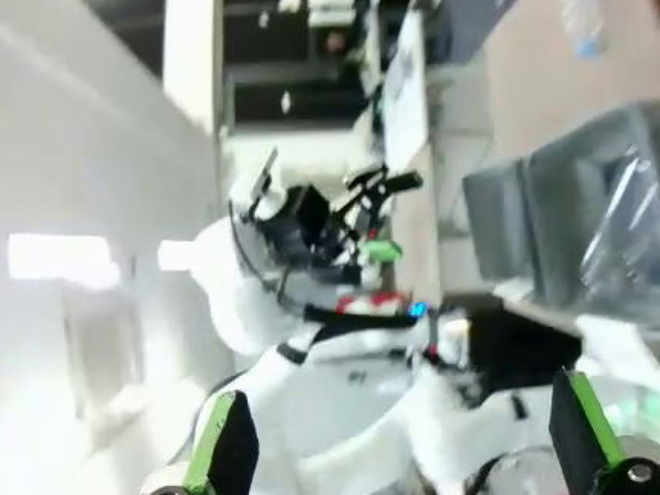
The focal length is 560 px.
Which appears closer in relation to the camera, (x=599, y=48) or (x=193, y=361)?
(x=599, y=48)

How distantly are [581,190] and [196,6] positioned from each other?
4.729m

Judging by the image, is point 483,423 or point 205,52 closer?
point 483,423

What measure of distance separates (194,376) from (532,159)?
3634 mm

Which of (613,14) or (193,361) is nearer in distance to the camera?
(613,14)

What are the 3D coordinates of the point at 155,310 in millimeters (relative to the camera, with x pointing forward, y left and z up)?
(3485, 1139, -402)

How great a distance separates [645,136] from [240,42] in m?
4.926

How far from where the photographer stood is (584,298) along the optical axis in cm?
61.8

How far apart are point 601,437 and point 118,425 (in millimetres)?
3102

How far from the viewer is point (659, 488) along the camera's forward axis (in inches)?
3.38

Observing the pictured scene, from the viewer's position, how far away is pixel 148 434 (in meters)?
3.109

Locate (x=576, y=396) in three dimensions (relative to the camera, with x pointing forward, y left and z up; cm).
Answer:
(11.8, -5.7, -3.5)

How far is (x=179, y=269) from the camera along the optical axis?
3947mm

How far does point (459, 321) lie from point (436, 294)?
0.126 metres

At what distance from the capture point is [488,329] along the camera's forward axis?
1668mm

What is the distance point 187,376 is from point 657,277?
3.653m

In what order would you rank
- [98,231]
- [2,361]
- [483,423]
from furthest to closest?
[98,231]
[2,361]
[483,423]

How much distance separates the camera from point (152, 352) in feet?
11.054

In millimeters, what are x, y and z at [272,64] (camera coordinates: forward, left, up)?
(4852, 532, 1649)

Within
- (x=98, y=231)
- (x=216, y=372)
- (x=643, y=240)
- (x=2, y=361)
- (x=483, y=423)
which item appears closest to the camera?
(x=643, y=240)

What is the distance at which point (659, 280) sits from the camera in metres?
0.505

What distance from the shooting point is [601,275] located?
0.599 meters

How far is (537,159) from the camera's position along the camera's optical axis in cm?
61.3
